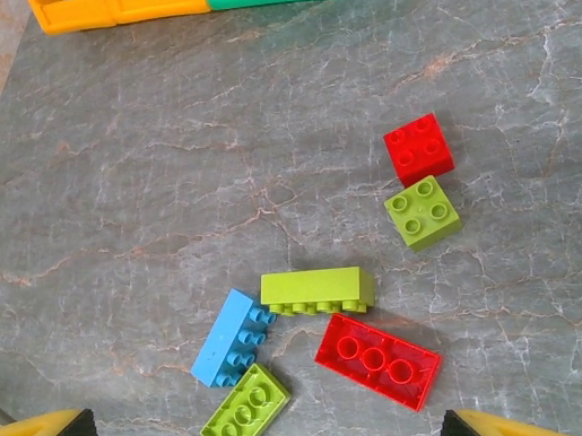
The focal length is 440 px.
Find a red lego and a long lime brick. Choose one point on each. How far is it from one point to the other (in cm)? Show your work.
Red lego: pixel (375, 358), depth: about 24.9 cm
Long lime brick: pixel (340, 289), depth: about 25.4 cm
Offset in the image plane: about 4.3 cm
Depth offset = 25.4 - 24.9 = 0.5 cm
Straight-line distance = sqrt(offset in the image plane^2 + depth offset^2) = sqrt(4.3^2 + 0.5^2) = 4.3 cm
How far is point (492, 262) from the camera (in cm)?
24.7
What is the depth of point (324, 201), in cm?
30.6
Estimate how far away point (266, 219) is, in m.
0.33
